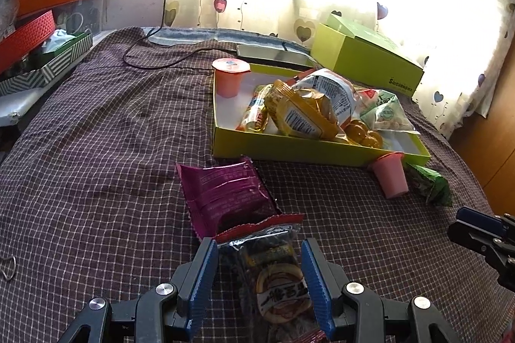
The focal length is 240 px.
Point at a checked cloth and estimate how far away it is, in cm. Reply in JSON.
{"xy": [98, 172], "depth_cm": 16.9}
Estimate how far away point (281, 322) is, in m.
0.128
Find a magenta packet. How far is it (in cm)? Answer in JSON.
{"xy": [226, 197], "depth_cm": 15.2}
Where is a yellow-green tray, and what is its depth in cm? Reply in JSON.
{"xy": [289, 151], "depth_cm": 21.5}
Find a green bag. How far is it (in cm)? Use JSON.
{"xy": [429, 184], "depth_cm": 22.2}
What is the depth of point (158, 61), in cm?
32.6
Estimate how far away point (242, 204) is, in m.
0.154
